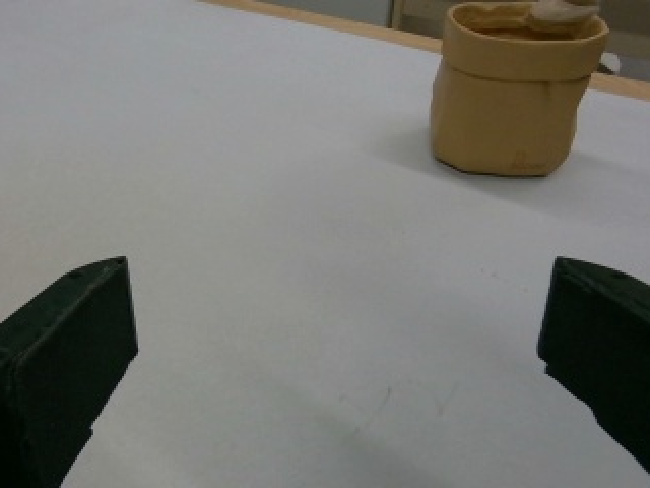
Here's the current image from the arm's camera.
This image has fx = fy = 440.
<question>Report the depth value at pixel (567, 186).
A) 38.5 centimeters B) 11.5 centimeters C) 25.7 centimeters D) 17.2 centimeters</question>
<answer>C)</answer>
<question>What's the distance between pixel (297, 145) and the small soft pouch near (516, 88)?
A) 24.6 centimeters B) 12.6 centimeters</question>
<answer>B)</answer>
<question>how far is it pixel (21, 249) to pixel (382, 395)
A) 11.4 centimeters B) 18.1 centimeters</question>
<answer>B)</answer>
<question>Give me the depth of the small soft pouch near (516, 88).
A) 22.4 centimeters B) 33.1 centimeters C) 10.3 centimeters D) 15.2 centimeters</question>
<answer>A)</answer>
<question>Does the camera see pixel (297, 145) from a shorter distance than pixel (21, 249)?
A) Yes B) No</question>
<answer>B)</answer>
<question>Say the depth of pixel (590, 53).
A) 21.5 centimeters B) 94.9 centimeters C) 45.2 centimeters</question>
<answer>A)</answer>
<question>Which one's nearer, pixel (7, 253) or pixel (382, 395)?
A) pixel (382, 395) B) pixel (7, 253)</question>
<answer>A)</answer>
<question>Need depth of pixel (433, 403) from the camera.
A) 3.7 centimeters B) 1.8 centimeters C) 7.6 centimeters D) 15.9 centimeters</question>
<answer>D)</answer>
